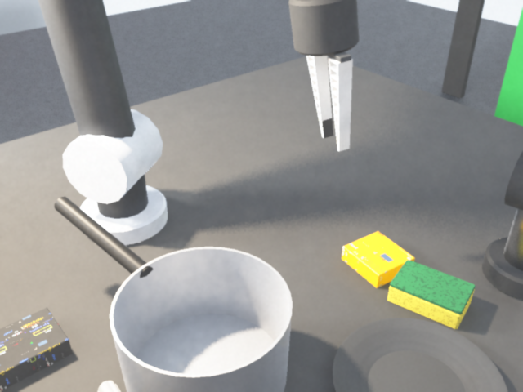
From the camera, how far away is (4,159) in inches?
43.79

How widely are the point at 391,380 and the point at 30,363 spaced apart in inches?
17.06

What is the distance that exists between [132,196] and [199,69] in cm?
307.1

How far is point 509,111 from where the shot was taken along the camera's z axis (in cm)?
220.9

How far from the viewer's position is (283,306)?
0.643 metres

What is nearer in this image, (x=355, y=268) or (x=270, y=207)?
(x=355, y=268)

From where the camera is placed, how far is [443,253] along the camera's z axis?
861 millimetres

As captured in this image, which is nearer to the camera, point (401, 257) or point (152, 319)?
point (152, 319)

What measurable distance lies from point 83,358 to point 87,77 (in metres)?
0.376

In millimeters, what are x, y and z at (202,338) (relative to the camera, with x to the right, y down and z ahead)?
(-77, 185, 707)

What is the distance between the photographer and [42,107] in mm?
3256

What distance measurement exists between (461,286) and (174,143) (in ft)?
2.204

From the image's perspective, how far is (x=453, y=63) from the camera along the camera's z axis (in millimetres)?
3324

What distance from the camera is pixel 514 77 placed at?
2144 mm

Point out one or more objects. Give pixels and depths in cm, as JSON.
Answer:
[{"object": "sponge", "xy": [431, 293], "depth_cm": 73.6}]

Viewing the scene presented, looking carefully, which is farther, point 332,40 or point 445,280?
point 445,280

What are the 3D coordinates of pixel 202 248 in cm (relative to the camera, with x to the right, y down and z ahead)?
(-7.5, 6.6, 68.6)

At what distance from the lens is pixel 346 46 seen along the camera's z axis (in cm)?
62.9
